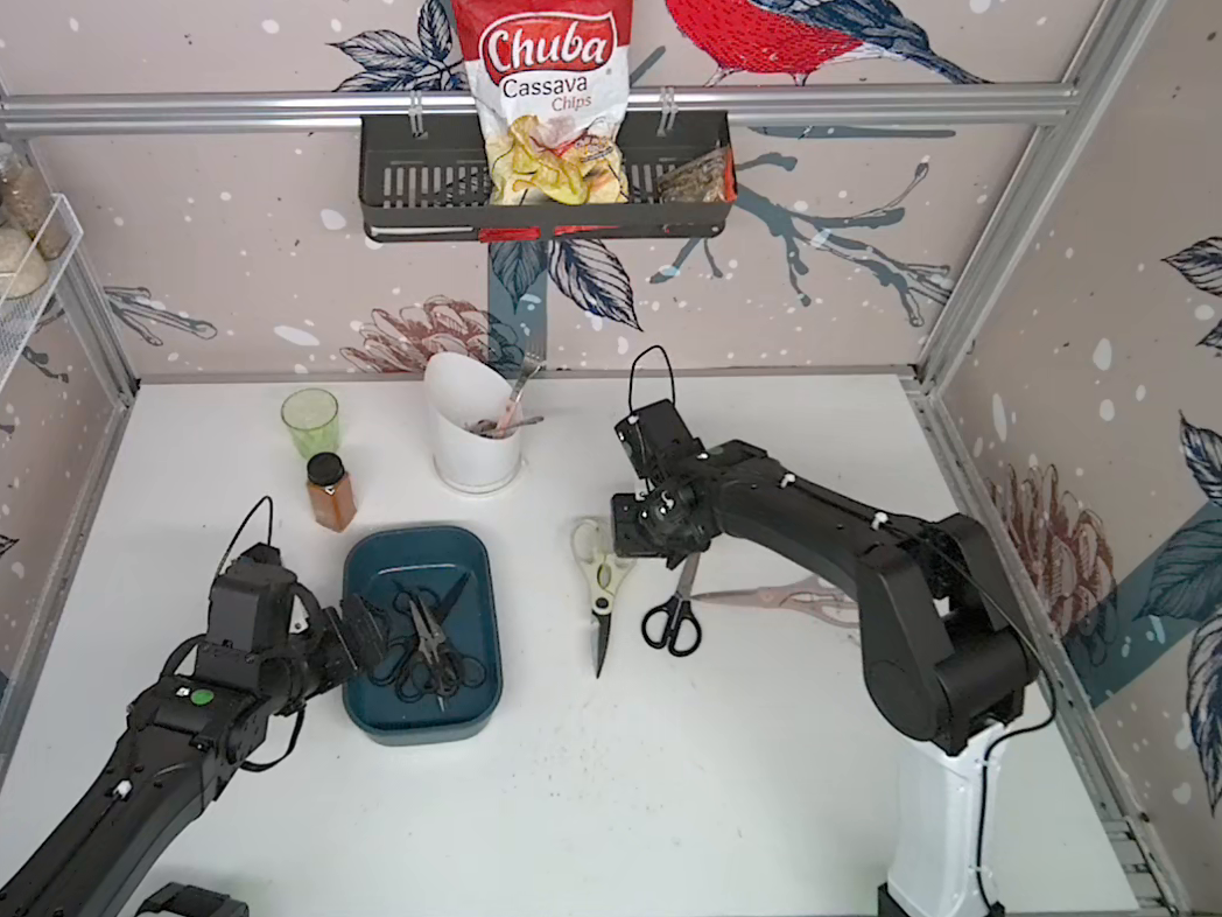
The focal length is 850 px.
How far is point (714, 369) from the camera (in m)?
1.27
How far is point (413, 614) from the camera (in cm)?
96.2
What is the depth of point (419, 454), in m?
1.12
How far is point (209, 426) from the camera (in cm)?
121.6
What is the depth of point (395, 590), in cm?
98.5
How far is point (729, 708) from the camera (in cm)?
90.8
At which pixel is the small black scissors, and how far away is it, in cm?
(446, 669), 92.4 cm
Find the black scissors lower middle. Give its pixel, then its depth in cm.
(400, 664), 93.8 cm
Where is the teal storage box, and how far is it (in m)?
(439, 674), 0.923 m
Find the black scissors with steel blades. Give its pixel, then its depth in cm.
(675, 623), 96.9 cm
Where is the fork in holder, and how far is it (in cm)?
(511, 421), 105.4 cm
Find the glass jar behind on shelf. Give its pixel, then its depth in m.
(29, 204), 0.865 m
